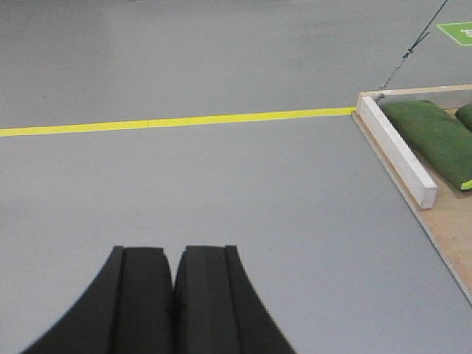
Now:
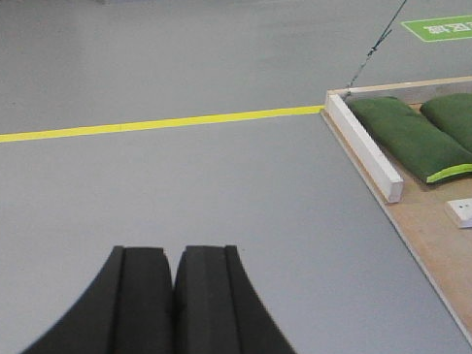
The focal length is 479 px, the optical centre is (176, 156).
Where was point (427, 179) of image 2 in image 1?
[462, 186]
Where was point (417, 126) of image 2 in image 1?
[452, 131]
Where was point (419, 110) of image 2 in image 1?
[454, 114]
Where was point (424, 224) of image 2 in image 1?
[458, 232]
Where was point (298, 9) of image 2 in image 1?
[330, 9]
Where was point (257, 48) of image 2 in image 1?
[288, 47]
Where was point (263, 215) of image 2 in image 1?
[291, 216]
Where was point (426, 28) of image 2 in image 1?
[463, 31]
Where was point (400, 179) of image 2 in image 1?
[434, 185]
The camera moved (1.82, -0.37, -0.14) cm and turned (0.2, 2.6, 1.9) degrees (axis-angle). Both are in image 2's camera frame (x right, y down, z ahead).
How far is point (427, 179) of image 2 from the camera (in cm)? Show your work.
Same point in image 1: (462, 186)
Lens distortion: small
Corrected for the turn = (462, 186) rotated by (-0.2, -2.6, -1.9) degrees = (434, 178)
Parallax in x = 434 − 427 = 7 px, too small to triangulate
Depth by eye ≈ 139.8 cm
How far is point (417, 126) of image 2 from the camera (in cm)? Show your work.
Same point in image 1: (452, 131)
Lens distortion: small
Corrected for the turn = (452, 131) rotated by (-0.2, -2.6, -1.9) degrees = (423, 125)
Parallax in x = 423 − 417 = 6 px, too small to triangulate
Depth by eye ≈ 153.2 cm
